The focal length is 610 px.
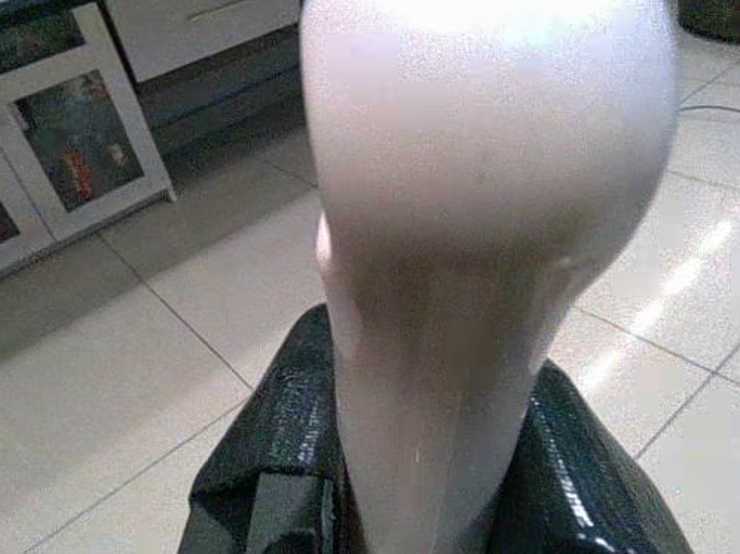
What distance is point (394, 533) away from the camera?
0.221ft

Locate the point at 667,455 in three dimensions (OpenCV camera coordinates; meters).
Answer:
(0.387, 0.232, 0.784)

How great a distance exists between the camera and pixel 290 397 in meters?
0.068

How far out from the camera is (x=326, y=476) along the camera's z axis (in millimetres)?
64

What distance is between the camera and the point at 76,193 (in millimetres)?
1363

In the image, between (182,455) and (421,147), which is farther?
(182,455)

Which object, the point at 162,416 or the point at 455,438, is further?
the point at 162,416

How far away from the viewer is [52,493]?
0.888 meters

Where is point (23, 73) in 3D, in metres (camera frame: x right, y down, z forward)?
(-0.702, -0.411, 1.209)

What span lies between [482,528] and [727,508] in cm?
81.6

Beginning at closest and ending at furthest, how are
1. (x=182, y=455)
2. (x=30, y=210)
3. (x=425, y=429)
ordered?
1. (x=425, y=429)
2. (x=182, y=455)
3. (x=30, y=210)

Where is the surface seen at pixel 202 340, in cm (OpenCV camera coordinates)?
(-30.6, 11.7, 109.5)

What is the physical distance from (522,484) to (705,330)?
3.283 ft

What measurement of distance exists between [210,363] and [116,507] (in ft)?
0.915

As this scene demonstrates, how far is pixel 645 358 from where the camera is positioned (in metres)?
0.906

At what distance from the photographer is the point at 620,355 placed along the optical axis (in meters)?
0.915

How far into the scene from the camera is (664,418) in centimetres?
82.7

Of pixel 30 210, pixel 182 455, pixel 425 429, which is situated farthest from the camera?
pixel 30 210

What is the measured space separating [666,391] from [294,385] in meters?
0.909

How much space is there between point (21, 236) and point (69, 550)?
0.775 metres

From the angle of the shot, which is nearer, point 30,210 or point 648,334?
point 648,334

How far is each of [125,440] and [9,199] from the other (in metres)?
0.664

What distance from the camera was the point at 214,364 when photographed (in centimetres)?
104.0
